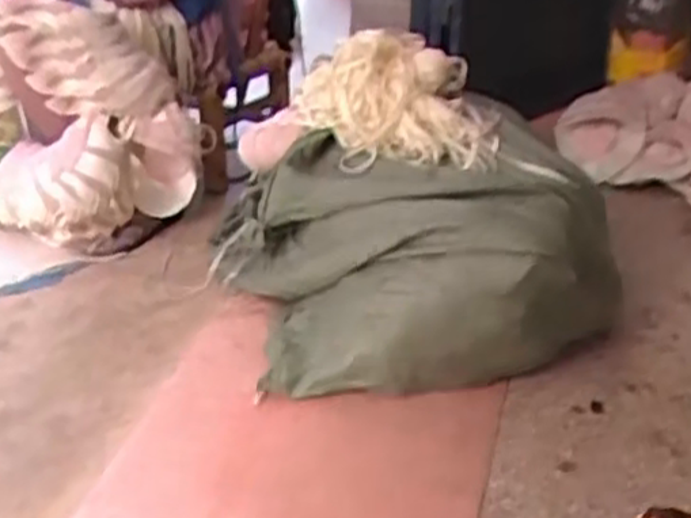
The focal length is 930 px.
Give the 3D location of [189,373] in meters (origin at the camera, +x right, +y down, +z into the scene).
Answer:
(-0.244, 0.180, 1.464)

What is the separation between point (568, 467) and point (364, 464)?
0.279m

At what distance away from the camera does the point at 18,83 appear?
65.82 inches

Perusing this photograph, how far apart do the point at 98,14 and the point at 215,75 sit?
337mm

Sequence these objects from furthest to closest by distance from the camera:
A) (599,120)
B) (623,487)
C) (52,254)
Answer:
(599,120) > (52,254) > (623,487)

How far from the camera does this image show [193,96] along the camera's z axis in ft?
6.542

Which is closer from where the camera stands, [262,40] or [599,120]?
[262,40]

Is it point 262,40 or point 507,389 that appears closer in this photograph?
point 507,389

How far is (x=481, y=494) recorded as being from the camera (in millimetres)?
1286

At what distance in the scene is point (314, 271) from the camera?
1.503 meters

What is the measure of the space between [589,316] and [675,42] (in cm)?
128.5

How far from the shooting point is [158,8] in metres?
1.745

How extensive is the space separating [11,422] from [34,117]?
627 millimetres

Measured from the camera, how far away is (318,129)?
5.097ft

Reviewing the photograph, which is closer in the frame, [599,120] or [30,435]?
[30,435]

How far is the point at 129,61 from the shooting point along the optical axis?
5.151ft

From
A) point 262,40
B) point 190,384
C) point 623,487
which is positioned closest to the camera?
point 623,487

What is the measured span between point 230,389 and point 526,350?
460mm

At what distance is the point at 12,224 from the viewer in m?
1.749

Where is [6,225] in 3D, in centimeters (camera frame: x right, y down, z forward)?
(-63.8, -6.3, 177.0)

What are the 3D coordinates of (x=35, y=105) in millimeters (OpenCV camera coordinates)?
(-557, -278, 1693)

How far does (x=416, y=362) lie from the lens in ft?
4.508

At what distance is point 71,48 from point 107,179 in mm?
234
